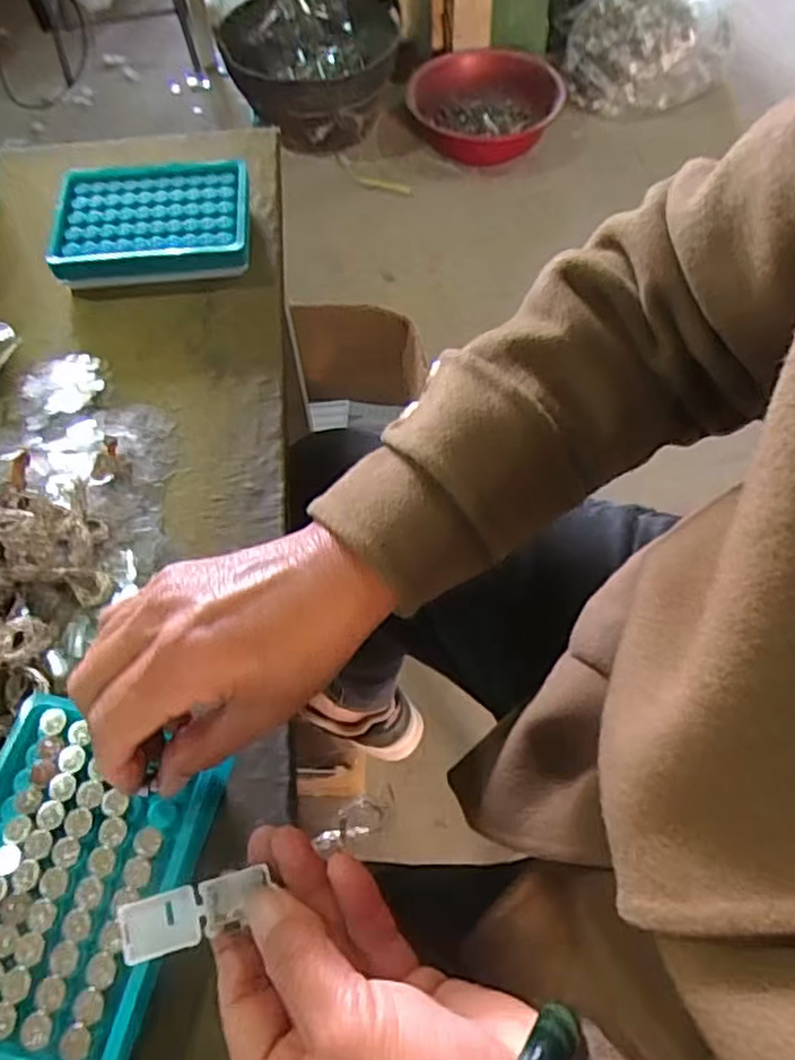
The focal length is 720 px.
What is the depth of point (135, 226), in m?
0.484
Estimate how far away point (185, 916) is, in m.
0.255
